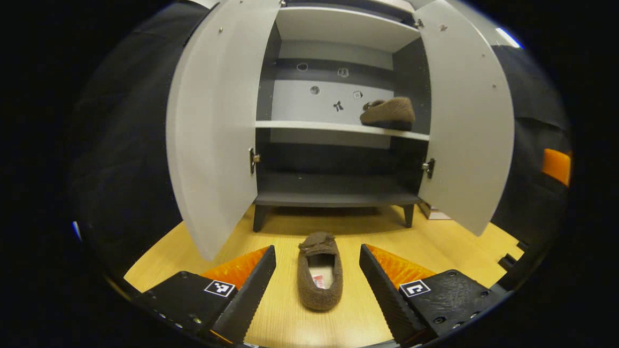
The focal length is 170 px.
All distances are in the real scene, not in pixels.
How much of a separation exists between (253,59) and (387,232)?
1.996 feet

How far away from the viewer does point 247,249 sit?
1.200 ft

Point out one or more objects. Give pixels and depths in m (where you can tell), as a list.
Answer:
- shoe cabinet [335, 192]: 0.457 m
- brown shoe [319, 271]
- wooden bench [448, 245]: 0.337 m

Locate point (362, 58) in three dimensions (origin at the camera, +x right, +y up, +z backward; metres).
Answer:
(0.204, 0.531, -0.517)

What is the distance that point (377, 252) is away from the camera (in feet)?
0.396

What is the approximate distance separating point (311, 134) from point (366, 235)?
1.427 feet

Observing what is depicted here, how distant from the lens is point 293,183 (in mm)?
510

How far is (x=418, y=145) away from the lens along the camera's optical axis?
1.393ft

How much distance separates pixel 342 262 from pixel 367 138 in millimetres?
506

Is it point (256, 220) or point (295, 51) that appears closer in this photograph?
point (256, 220)

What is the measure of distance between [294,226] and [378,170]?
42.0cm

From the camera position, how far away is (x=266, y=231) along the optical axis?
444mm

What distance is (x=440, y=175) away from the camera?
32.4cm

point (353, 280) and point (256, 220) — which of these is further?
point (256, 220)

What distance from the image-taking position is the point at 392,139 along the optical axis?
0.608m

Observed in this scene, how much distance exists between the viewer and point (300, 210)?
1.870 feet

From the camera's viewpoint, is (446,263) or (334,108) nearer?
(446,263)

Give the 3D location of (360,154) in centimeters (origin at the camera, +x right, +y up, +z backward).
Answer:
(19.6, 8.7, -63.5)
